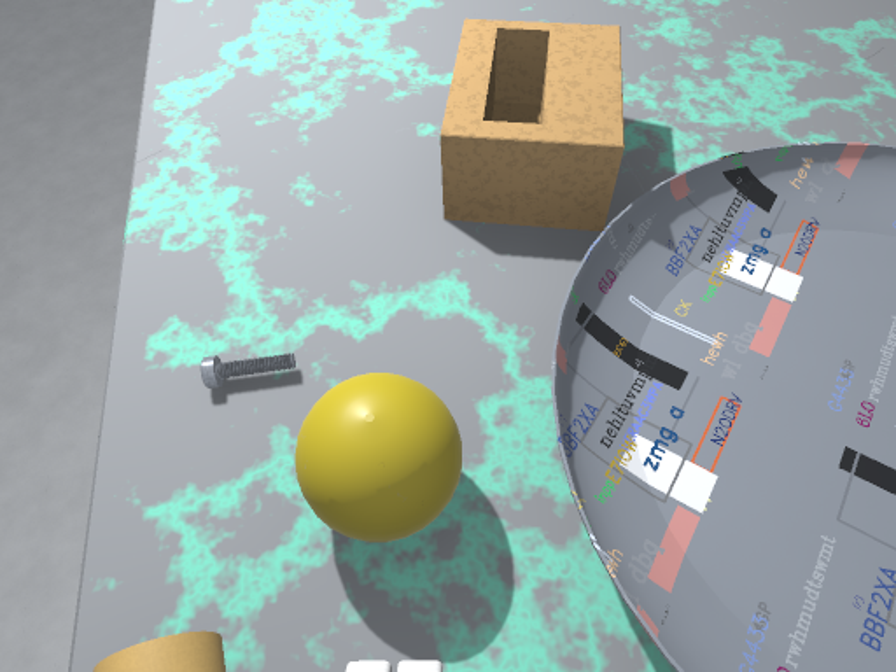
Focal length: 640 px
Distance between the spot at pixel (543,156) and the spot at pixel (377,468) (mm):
139 mm
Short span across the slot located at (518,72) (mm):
23 mm
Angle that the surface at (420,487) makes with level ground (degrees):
57 degrees
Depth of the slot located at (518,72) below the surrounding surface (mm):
37 mm
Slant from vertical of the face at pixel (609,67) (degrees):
90 degrees
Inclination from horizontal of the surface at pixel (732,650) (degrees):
22 degrees
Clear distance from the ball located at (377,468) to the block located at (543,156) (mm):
97 mm
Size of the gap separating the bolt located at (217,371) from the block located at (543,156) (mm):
90 mm
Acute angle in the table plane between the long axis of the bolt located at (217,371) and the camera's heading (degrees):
84 degrees
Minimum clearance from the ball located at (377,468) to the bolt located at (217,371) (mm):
34 mm
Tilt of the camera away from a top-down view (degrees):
34 degrees
